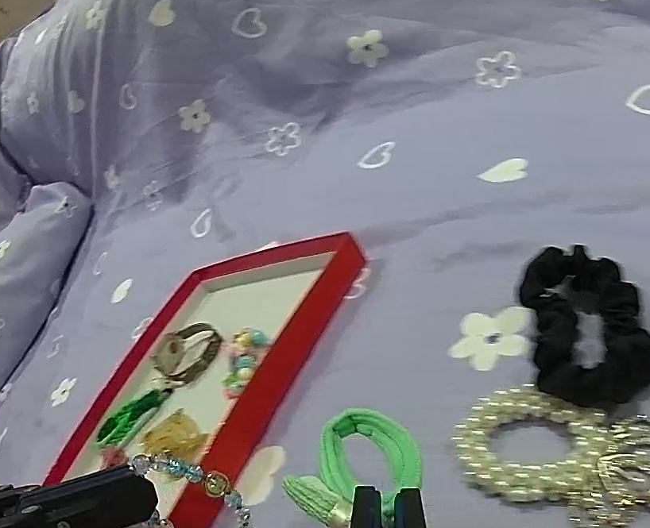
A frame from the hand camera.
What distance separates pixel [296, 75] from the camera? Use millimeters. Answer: 528 mm
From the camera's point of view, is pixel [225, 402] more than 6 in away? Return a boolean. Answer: True
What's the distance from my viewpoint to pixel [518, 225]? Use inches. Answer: 11.3 in
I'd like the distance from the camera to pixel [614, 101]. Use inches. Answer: 13.2 in
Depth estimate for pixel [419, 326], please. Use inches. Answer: 10.8 in
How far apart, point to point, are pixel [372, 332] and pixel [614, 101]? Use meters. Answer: 0.274 m
